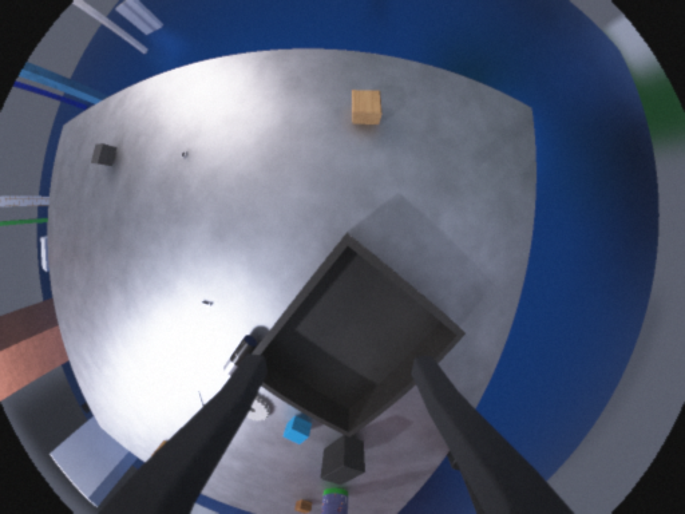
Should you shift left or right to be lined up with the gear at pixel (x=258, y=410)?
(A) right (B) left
B
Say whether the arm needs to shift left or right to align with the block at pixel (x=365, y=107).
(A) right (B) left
A
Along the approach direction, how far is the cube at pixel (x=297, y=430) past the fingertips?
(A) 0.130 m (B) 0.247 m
A
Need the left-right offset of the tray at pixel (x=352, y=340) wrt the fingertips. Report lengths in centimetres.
Right: 1.4 cm
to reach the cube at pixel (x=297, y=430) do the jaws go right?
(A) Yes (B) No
B
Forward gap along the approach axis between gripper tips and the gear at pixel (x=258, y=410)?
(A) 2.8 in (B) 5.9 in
B
